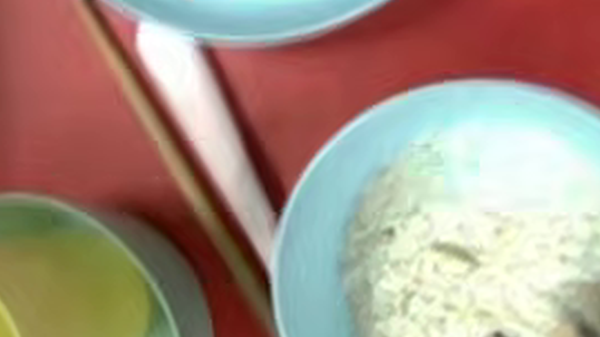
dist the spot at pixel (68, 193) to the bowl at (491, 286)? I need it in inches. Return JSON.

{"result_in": 6.7}

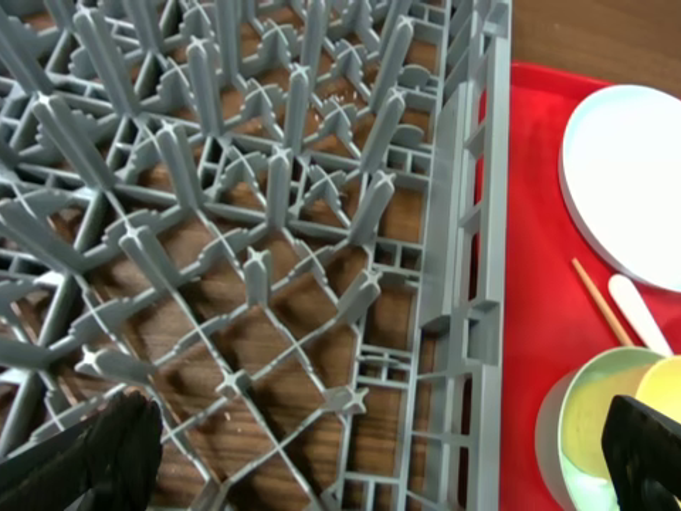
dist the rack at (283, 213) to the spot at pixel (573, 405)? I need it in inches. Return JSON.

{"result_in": 7.8}

